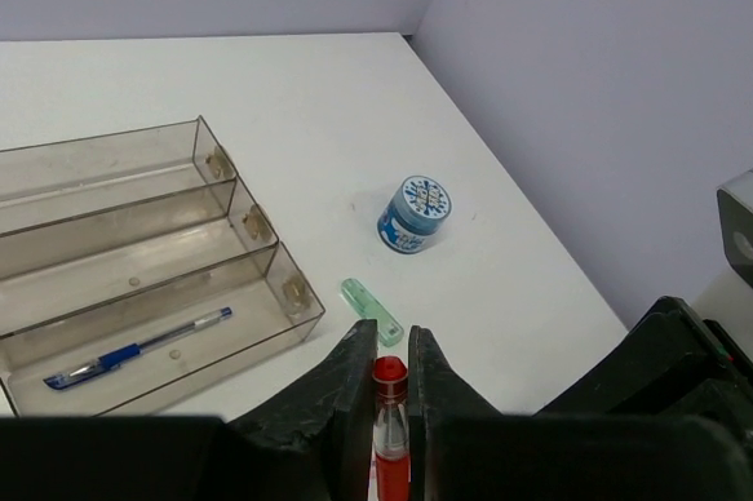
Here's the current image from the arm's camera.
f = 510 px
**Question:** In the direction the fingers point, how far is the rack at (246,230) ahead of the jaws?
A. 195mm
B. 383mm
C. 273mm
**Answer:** C.

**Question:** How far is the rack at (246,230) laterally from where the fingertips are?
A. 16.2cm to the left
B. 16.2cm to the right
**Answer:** A.

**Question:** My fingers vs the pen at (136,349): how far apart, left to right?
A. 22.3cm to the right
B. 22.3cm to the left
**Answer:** B.

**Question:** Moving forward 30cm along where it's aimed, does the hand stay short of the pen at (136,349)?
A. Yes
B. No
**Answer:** B.

